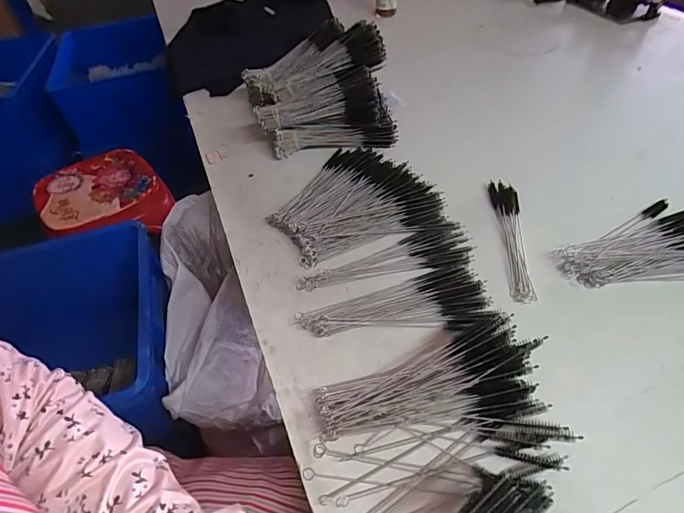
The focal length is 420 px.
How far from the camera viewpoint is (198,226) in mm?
918

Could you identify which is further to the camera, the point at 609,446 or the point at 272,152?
the point at 272,152

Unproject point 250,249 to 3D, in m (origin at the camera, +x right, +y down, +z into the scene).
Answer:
(-0.127, -0.010, 0.578)

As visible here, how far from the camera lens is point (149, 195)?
1.043 m

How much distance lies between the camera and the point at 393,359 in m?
0.437

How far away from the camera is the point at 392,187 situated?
588mm

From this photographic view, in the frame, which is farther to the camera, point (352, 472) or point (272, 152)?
point (272, 152)

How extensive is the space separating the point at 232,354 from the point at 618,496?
582 millimetres

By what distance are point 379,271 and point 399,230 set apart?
69 millimetres

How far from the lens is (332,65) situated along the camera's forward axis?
2.192ft

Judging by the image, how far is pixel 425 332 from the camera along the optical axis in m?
0.457

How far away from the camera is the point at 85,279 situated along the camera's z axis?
0.932 metres

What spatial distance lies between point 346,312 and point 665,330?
1.111 ft

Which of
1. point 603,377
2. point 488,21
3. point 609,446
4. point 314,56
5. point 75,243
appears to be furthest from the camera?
point 488,21

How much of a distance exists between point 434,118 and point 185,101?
1.736 feet

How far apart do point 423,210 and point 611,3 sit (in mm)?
892

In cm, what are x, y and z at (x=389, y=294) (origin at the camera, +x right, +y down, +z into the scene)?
(5.6, 4.5, 49.2)

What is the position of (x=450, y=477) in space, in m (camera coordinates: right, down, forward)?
(0.092, 0.188, 0.357)

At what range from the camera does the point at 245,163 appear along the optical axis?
70.3 cm

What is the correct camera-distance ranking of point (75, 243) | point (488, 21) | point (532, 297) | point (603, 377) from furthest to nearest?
1. point (488, 21)
2. point (75, 243)
3. point (532, 297)
4. point (603, 377)

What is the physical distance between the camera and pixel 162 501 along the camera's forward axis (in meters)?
0.261

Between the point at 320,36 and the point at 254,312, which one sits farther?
the point at 320,36

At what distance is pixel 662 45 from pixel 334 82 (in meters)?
0.785
